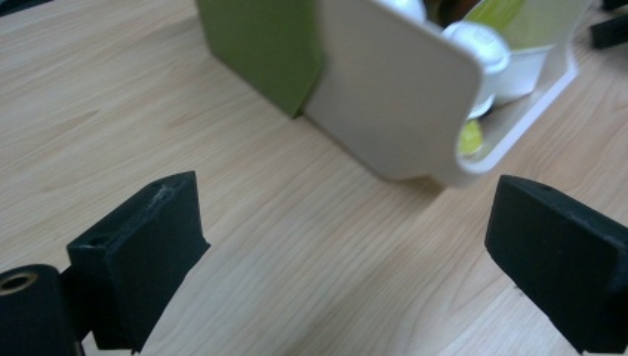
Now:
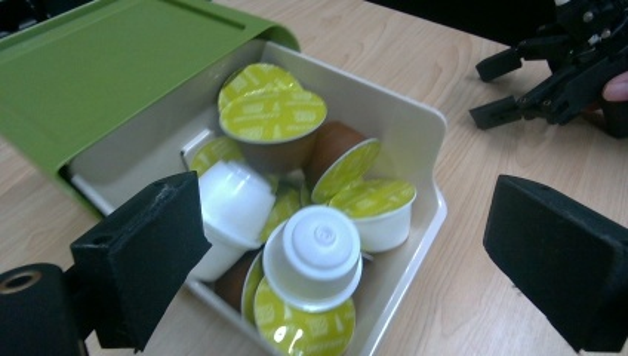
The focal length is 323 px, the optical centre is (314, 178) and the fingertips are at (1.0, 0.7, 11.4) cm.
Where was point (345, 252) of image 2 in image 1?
[499, 55]
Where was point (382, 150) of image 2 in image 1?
[522, 11]
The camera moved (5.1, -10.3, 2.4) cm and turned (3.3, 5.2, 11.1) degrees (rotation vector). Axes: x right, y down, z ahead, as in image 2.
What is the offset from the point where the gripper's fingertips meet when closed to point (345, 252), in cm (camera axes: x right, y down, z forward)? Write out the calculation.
In image 1: (499, 55)
Lens distortion: small
Without the rotation = (499, 55) rotated by (-3.3, -5.2, -11.1) degrees = (435, 52)
Parallax in y = 52 - 252 = -200 px
Pixels from centre = 52 - 178 = -126 px
Depth = (focal length × move down - pixels from centre × move ahead) / parallax = (323 × (-10.3) - (-126) × 2.4) / (-200) = (-3326.9 - (-302.4)) / (-200) = -3024.5 / (-200) = 15.1 cm
Right of the camera = (x - centre x) × depth / focal length = (345 - 314) × 15.1 / 323 = 1.4 cm
Down from the camera = (y - centre y) × depth / focal length = (252 - 178) × 15.1 / 323 = 3.5 cm
Offset = (right, down, depth) - fingertips = (1.4, 3.5, 15.1) - (1.0, 0.7, 11.4) = (0.4, 2.8, 3.7) cm
Would closing now pinch that exact spot? no
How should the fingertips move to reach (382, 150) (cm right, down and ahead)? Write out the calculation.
In image 1: (522, 11)
Lens distortion: small
Without the rotation = (522, 11) rotated by (-3.3, -5.2, -11.1) degrees = (447, 10)
Parallax in y = 10 - 150 = -140 px
Pixels from centre = 10 - 178 = -168 px
Depth = (focal length × move down - pixels from centre × move ahead) / parallax = (323 × (-10.3) - (-168) × 2.4) / (-140) = (-3326.9 - (-403.2)) / (-140) = -2923.7 / (-140) = 20.9 cm
Right of the camera = (x - centre x) × depth / focal length = (382 - 314) × 20.9 / 323 = 4.4 cm
Down from the camera = (y - centre y) × depth / focal length = (150 - 178) × 20.9 / 323 = -1.8 cm
Offset = (right, down, depth) - fingertips = (4.4, -1.8, 20.9) - (1.0, 0.7, 11.4) = (3.4, -2.5, 9.5) cm
Would closing now pinch that exact spot? no
